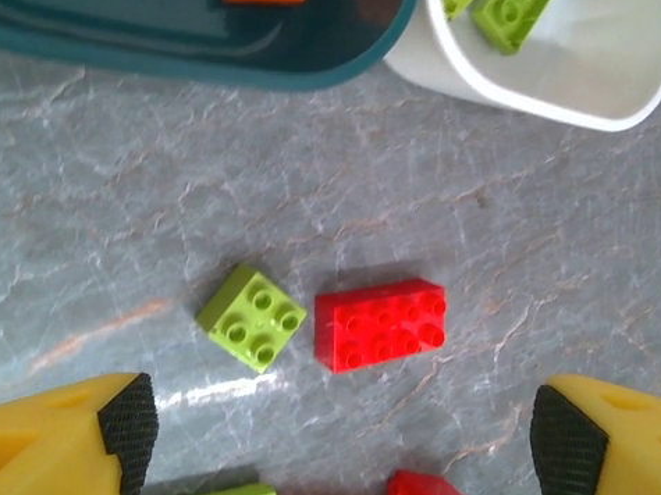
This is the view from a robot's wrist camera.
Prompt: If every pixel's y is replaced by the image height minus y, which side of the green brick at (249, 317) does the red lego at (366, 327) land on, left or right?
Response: Right

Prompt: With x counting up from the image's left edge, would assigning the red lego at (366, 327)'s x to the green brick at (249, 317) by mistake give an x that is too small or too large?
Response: Too large

